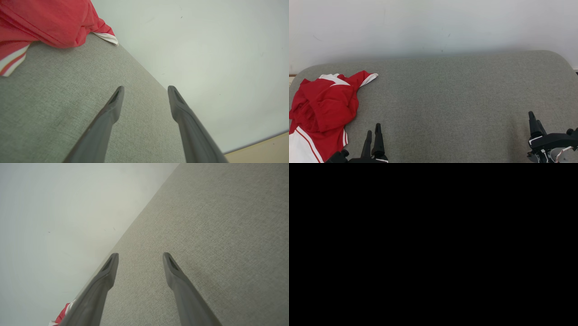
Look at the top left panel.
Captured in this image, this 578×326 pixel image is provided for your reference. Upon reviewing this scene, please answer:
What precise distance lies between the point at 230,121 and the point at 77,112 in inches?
43.58

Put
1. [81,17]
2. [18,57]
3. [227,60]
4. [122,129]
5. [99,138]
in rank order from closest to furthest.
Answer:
1. [99,138]
2. [18,57]
3. [81,17]
4. [122,129]
5. [227,60]

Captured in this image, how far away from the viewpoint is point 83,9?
144 mm

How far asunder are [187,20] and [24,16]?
540 mm

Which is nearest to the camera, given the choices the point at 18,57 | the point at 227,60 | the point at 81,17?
the point at 18,57

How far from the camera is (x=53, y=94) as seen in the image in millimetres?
130

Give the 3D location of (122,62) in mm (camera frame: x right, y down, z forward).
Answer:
(-55, -43, 302)

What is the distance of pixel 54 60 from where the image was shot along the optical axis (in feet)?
0.50

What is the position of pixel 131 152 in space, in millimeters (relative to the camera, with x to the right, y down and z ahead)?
(-18, 114, 167)

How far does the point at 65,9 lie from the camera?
0.420ft

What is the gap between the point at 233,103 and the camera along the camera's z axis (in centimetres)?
76.1

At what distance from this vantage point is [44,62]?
14.1 centimetres

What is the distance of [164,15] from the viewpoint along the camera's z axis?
0.49 meters

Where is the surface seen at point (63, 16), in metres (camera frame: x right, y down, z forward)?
(-0.094, -0.072, 0.128)

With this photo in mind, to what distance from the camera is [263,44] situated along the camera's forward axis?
54.8 centimetres

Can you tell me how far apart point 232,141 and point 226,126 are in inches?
11.14

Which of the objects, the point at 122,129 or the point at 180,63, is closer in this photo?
the point at 122,129

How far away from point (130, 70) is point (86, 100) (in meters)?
0.17

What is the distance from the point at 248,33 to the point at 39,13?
0.77 metres

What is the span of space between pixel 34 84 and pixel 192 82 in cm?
69.7

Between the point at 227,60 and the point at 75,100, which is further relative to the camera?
the point at 227,60

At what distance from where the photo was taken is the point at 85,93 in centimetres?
16.1
